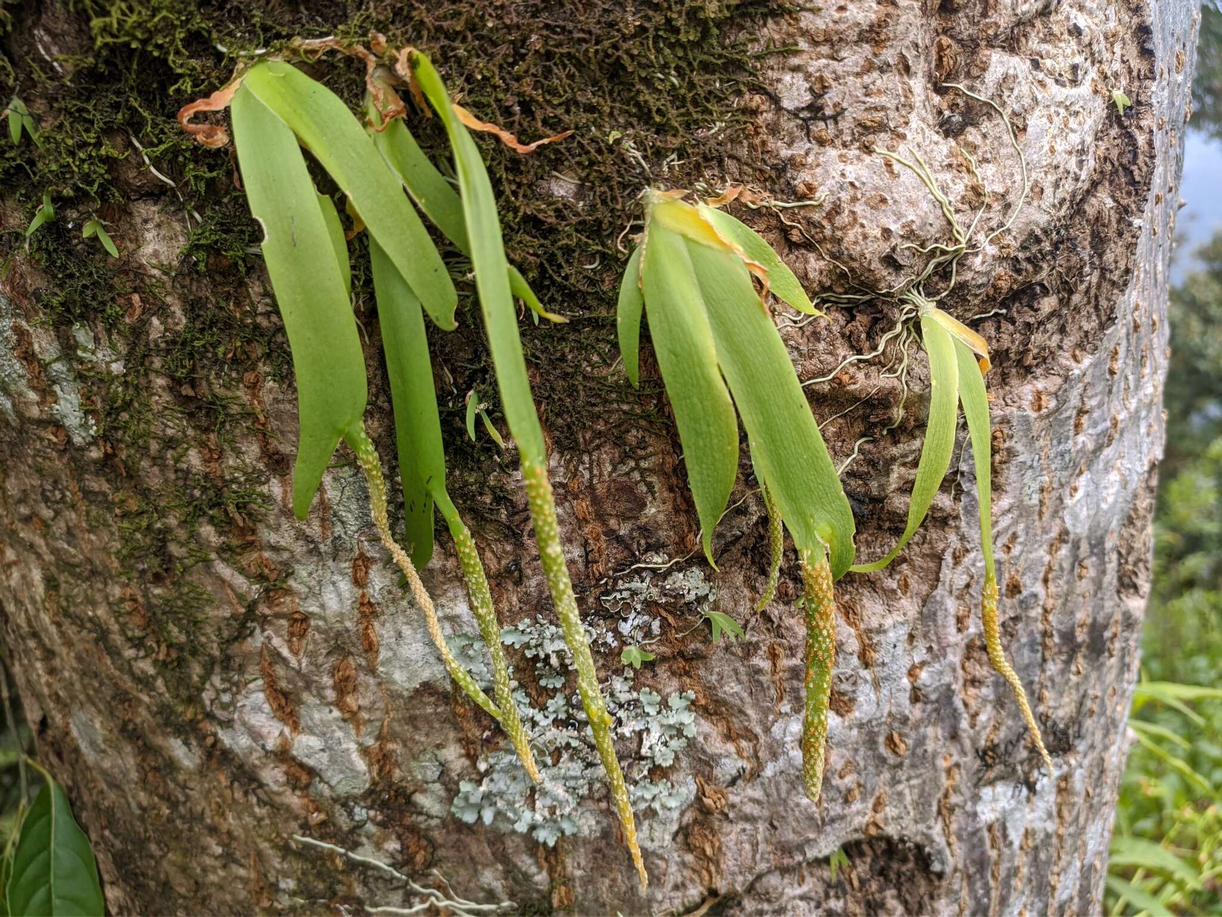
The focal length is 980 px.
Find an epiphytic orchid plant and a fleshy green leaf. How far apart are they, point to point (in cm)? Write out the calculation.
Epiphytic orchid plant: pixel (400, 299), depth ≈ 23.7 cm
Fleshy green leaf: pixel (302, 290), depth ≈ 22.3 cm
Gap in the image plane ≈ 1.9 cm
Depth gap = 23.7 − 22.3 = 1.4 cm
Straight-line distance = √(gap in the image plane² + depth gap²) = √(1.9² + 1.4²) = 2.4 cm
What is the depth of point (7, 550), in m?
0.298
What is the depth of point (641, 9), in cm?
24.7
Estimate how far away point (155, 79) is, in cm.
23.7
